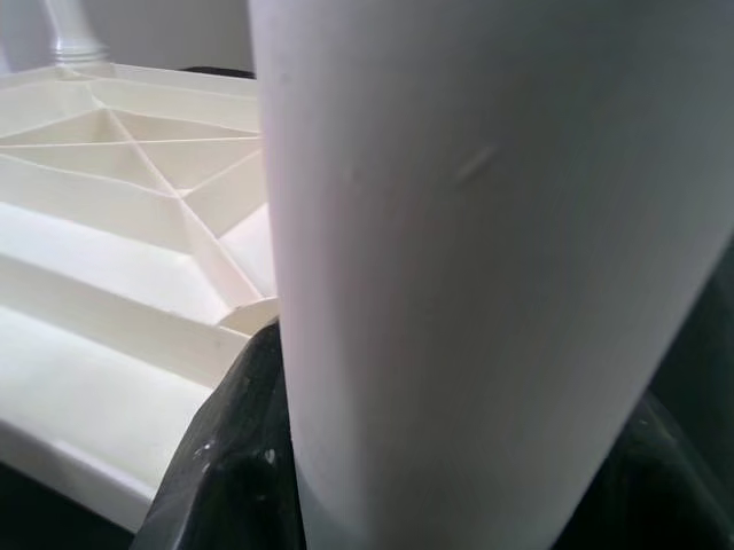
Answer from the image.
1. I want to know how far the leg at pixel [482, 228] is from the camera.
Its depth is about 4.7 centimeters.
2. What is the depth value of the point at [496, 215]?
I'd say 4.6 centimeters.
3. From the camera's point of view, is the point at [559, 182] more than 1.8 centimeters away?
yes
4. What's the range from the camera to the point at [290, 401]?
6.1 centimeters, roughly.
5. the depth at the point at [544, 119]?
The camera is 4.2 centimeters from the point at [544, 119].
